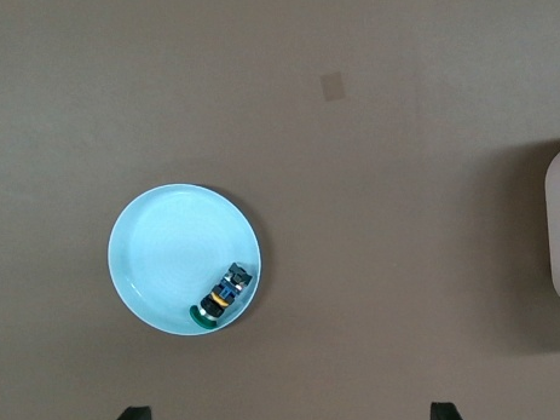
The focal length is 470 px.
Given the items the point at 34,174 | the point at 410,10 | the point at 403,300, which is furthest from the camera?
the point at 34,174

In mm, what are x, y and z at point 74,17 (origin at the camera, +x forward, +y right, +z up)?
(573, -235, 221)

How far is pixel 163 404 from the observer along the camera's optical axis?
614 mm

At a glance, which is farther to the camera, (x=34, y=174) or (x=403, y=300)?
(x=34, y=174)

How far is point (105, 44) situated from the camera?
0.572 m

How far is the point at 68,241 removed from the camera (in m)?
0.606

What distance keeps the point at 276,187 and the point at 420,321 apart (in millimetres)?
239

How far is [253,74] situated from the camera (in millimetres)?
551

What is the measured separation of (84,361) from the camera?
622 millimetres

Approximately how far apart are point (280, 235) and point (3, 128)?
14.11 inches

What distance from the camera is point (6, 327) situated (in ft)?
2.073

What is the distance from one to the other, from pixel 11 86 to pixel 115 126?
0.133 meters

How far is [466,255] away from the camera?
53.8 cm

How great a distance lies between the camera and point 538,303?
53.1 centimetres

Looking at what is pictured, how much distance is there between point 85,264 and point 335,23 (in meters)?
0.419

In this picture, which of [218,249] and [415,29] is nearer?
[415,29]

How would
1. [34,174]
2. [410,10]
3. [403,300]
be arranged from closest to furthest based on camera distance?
[410,10]
[403,300]
[34,174]

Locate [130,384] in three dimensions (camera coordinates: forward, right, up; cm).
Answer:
(61.7, -19.4, -22.7)

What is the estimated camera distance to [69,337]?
2.037 feet

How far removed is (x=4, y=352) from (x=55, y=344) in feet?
0.235

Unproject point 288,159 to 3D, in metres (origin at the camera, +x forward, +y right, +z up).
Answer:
(0.556, 0.011, 0.059)

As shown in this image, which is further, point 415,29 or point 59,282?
point 59,282

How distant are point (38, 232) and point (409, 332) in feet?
1.567
